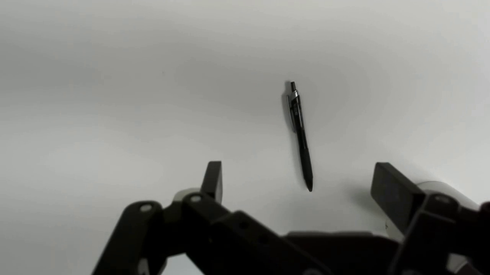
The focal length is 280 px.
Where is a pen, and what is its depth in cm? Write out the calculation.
Position in the image: (299, 130)
Endpoints: (290, 82), (309, 191)
Size in pixels = sqrt((309 - 290)^2 + (191 - 82)^2) = 111 px
Physical size ≈ 14.0 cm
Depth = focal length * physical size / size in pixels = 280 * 14.0 / 111 = 35.3 cm
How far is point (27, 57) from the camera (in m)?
0.37
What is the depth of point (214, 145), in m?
0.37
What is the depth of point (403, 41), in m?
0.30
